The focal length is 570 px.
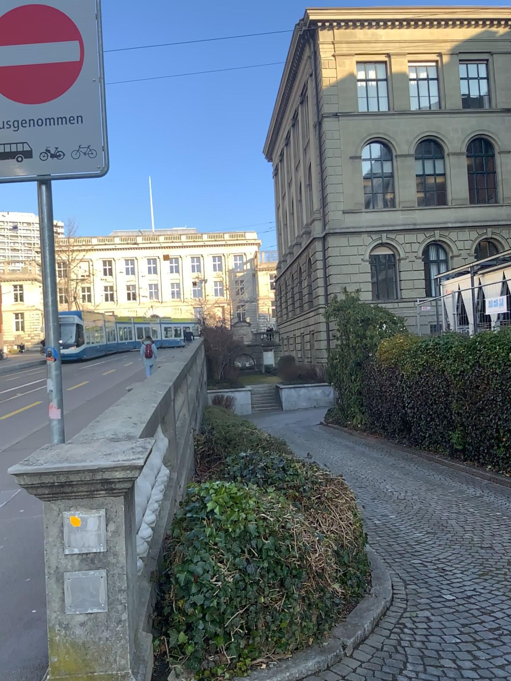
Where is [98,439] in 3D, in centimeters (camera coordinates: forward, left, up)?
(268, 73, -50)

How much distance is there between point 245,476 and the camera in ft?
15.2

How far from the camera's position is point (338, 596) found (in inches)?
142

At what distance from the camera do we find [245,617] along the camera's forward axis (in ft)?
9.43

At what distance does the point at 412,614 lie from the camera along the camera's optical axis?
386 centimetres

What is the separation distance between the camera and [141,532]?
2.56 metres

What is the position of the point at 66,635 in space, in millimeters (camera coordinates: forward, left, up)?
(2320, 767, -1237)

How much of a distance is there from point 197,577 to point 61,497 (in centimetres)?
89

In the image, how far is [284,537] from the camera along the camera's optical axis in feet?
10.3

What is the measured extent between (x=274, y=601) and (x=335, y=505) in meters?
1.43

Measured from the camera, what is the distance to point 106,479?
230 centimetres

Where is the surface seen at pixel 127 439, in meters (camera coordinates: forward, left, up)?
(2.66, 0.59, -0.50)

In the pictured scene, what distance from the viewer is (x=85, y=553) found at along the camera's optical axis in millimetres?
2322

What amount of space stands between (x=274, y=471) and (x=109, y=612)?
242cm

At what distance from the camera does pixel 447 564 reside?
15.9 ft
